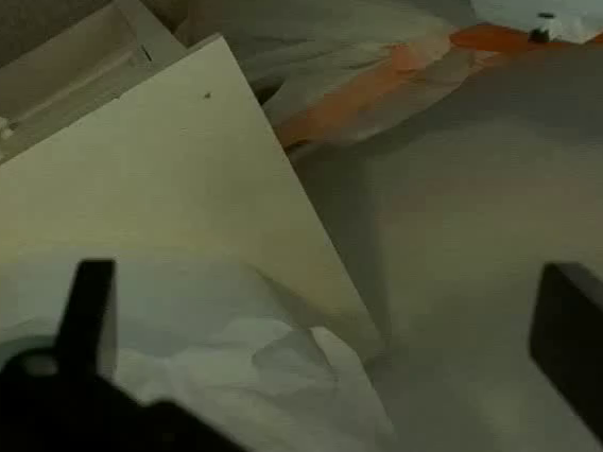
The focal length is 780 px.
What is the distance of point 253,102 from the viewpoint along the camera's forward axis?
55.1 cm

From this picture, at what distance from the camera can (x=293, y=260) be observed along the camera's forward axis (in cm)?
60.6

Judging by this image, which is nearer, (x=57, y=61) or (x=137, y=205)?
(x=137, y=205)

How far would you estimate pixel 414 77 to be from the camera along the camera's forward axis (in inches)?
29.51

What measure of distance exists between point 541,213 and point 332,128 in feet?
0.720

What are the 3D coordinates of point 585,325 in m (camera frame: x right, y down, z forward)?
(0.050, 0.018, 0.152)

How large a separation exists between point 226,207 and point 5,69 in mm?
605

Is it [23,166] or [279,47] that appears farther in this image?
[279,47]

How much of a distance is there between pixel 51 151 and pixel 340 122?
0.330 m

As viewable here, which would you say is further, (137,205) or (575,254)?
(575,254)

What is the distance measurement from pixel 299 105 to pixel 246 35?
15.6cm

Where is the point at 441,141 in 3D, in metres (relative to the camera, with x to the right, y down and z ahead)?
(0.137, -0.086, 0.817)

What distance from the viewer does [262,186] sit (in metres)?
0.576

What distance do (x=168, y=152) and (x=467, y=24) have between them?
11.05 inches

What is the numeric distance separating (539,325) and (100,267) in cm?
8.8

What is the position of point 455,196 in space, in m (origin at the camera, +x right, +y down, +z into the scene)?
(0.135, -0.027, 0.727)

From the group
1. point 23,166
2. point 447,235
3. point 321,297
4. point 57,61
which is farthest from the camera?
point 57,61

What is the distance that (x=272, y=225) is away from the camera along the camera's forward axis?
0.590 m

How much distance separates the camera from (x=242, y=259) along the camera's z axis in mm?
593

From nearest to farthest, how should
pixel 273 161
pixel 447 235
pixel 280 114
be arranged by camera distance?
pixel 273 161 → pixel 447 235 → pixel 280 114

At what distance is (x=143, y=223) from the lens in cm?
56.1

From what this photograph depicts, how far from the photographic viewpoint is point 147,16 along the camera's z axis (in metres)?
0.824

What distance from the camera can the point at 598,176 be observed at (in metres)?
0.671
